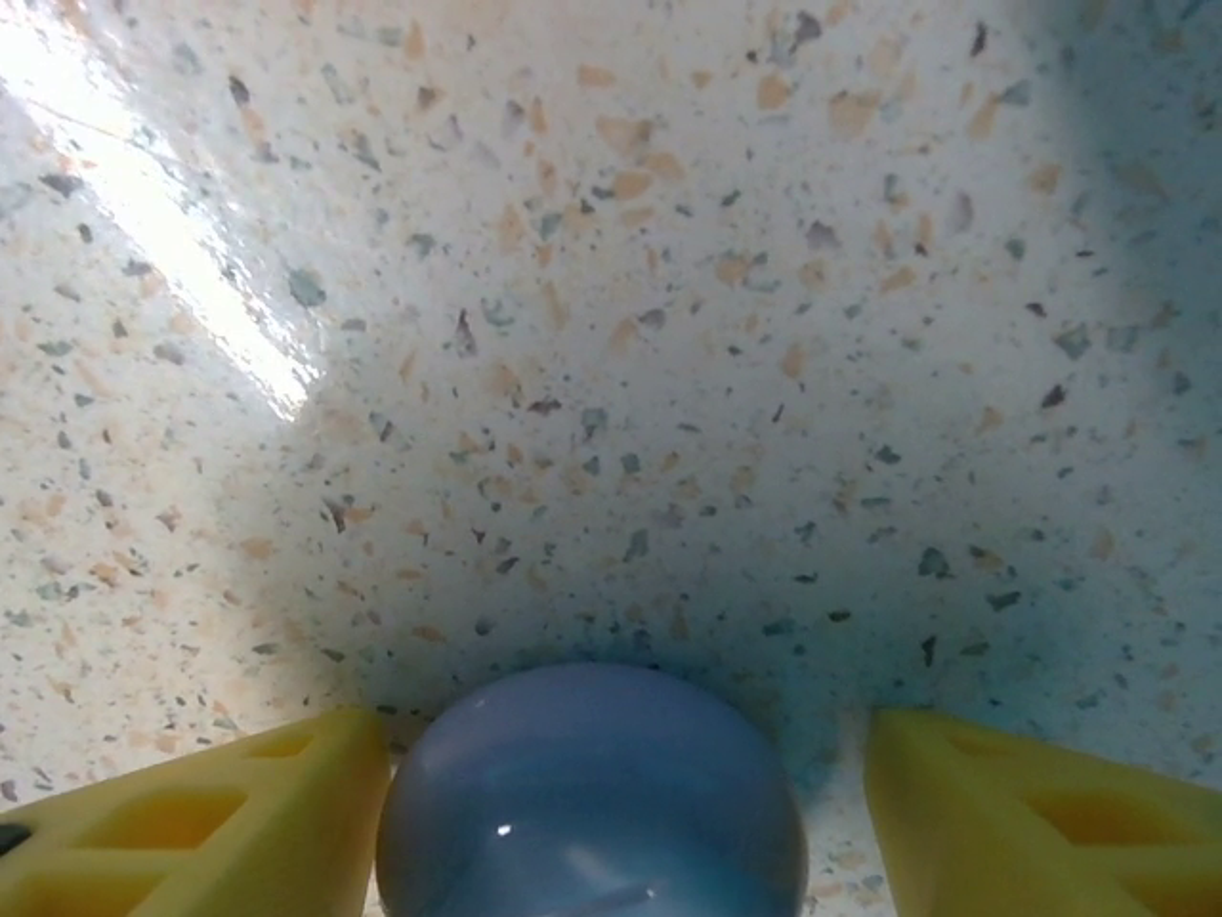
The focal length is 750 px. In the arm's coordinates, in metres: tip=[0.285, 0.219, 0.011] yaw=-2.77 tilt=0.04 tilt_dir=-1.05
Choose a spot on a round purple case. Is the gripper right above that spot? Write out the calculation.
Round purple case: at (590, 803)
Where the gripper would land: (624, 744)
Offset right in the picture ≈ -0.003 m
Offset up in the picture ≈ 0.011 m, ignoring height (the point only appears below the landing spot because of the viewpoint)
Picture right, in the arm's axes = (cos(yaw), sin(yaw)) = (cos(-2.77), sin(-2.77)) = (-0.932, -0.363)
Picture up, in the arm's axes = (-sin(yaw), cos(yaw)) = (0.363, -0.932)
Move = offset right * picture right + offset up * picture up = -0.003 * (-0.932, -0.363) + 0.011 * (0.363, -0.932) = (0.007, -0.009) m
New position = tip + move = (0.285, 0.219) + (0.007, -0.009) = (0.292, 0.210) m
Distance to move = sqrt(0.007^2 + (-0.009)^2) = 0.011 m
Lined up (within 0.02 m)? 0.011 < 0.02, so yes
